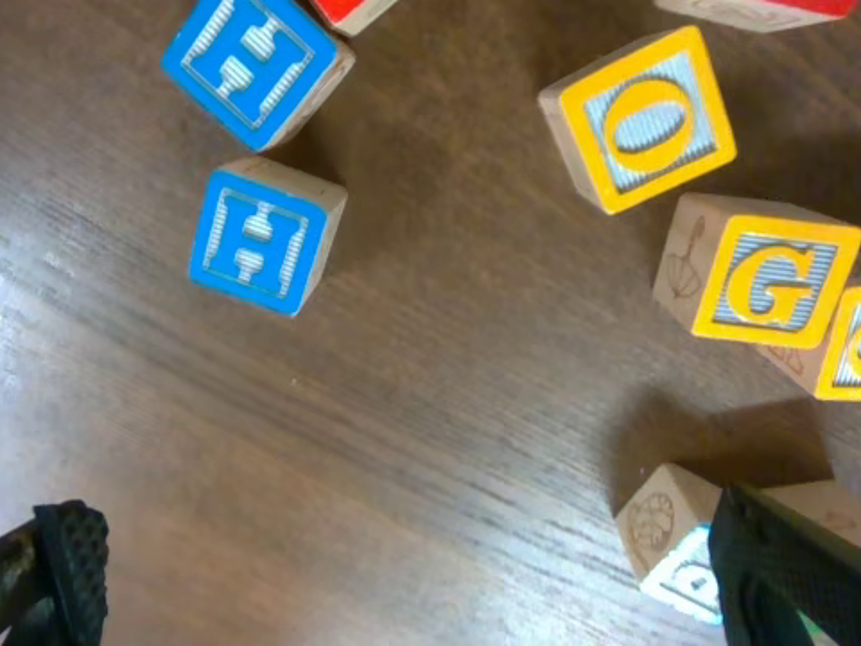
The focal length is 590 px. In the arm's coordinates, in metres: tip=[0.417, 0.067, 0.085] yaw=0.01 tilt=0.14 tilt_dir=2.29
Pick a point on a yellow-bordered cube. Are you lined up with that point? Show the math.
Yellow-bordered cube: pixel (634, 113)
Where the gripper would land: (416, 331)
Error right in the picture ≈ 0.048 m
Error up in the picture ≈ 0.066 m
Picture right, in the arm's axes = (cos(yaw), sin(yaw)) = (cos(0.01), sin(0.01)) = (1.000, 0.010)
Picture up, in the arm's axes = (-sin(yaw), cos(yaw)) = (-0.010, 1.000)
Move = error right × picture right + error up × picture up = 0.048 × (1.000, 0.010) + 0.066 × (-0.010, 1.000) = (0.047, 0.066) m
Target = tip + move = (0.417, 0.067) + (0.047, 0.066) = (0.464, 0.133) m
Length of the move = √(0.047² + 0.066²) = 0.081 m
Lined up (within 0.02 m)? 0.081 ≥ 0.02, so no
